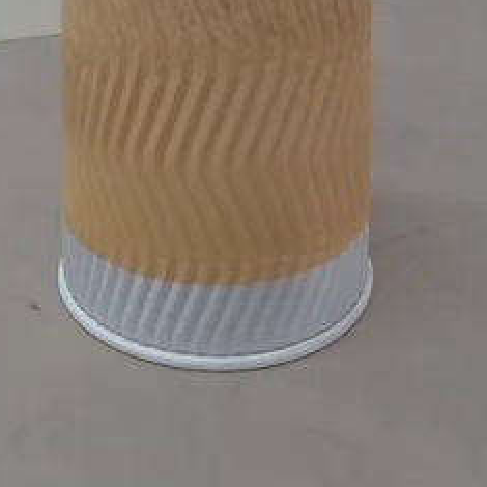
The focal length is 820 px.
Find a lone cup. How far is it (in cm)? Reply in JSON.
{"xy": [216, 117], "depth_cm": 14.4}
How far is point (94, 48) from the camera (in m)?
0.148
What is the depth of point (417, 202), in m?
0.214
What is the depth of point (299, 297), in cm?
16.7
